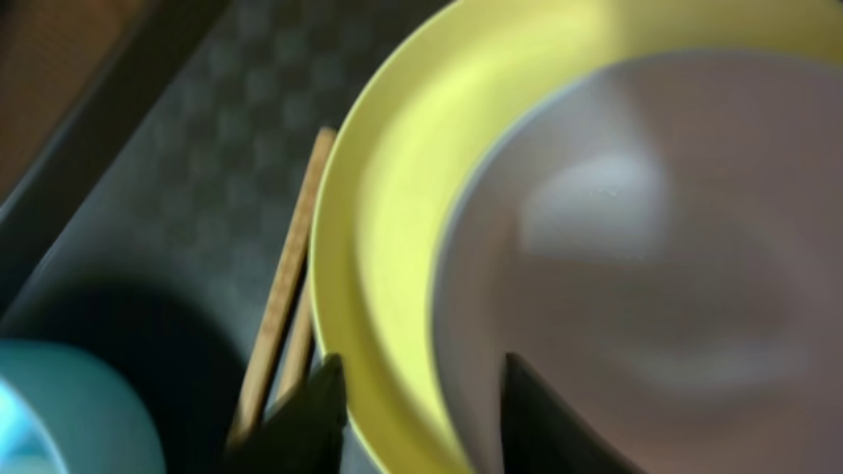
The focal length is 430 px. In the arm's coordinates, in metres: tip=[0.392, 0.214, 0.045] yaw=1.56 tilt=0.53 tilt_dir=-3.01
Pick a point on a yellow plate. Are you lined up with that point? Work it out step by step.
Yellow plate: pixel (498, 50)
Going straight down, the gripper lands at: (429, 355)
Offset right in the image ≈ 0.022 m
Offset up in the image ≈ 0.096 m
Image right, in the arm's axes = (cos(yaw), sin(yaw)) = (cos(1.56), sin(1.56)) = (0.011, 1.000)
Image up, in the arm's axes = (-sin(yaw), cos(yaw)) = (-1.000, 0.011)
Move = offset right × image right + offset up × image up = 0.022 × (0.011, 1.000) + 0.096 × (-1.000, 0.011) = (-0.096, 0.023) m
Target = tip + move = (0.392, 0.214) + (-0.096, 0.023) = (0.296, 0.237) m
Length of the move = √((-0.096)² + 0.023²) = 0.099 m
Lined up (within 0.02 m)? 0.099 ≥ 0.02, so no
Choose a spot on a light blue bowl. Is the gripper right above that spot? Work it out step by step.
Light blue bowl: pixel (74, 416)
Going straight down, the gripper lands at: (429, 355)
Offset right in the image ≈ -0.101 m
Offset up in the image ≈ -0.015 m
Image right, in the arm's axes = (cos(yaw), sin(yaw)) = (cos(1.56), sin(1.56)) = (0.011, 1.000)
Image up, in the arm's axes = (-sin(yaw), cos(yaw)) = (-1.000, 0.011)
Move = offset right × image right + offset up × image up = -0.101 × (0.011, 1.000) + (-0.015) × (-1.000, 0.011) = (0.014, -0.101) m
Target = tip + move = (0.392, 0.214) + (0.014, -0.101) = (0.406, 0.113) m
Length of the move = √(0.014² + (-0.101)²) = 0.102 m
Lined up (within 0.02 m)? 0.102 ≥ 0.02, so no
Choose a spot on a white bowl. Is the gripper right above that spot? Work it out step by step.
White bowl: pixel (642, 257)
Going straight down, the gripper lands at: (429, 355)
Offset right in the image ≈ 0.068 m
Offset up in the image ≈ 0.032 m
Image right, in the arm's axes = (cos(yaw), sin(yaw)) = (cos(1.56), sin(1.56)) = (0.011, 1.000)
Image up, in the arm's axes = (-sin(yaw), cos(yaw)) = (-1.000, 0.011)
Move = offset right × image right + offset up × image up = 0.068 × (0.011, 1.000) + 0.032 × (-1.000, 0.011) = (-0.031, 0.068) m
Target = tip + move = (0.392, 0.214) + (-0.031, 0.068) = (0.361, 0.282) m
Length of the move = √((-0.031)² + 0.068²) = 0.075 m
Lined up (within 0.02 m)? 0.075 ≥ 0.02, so no
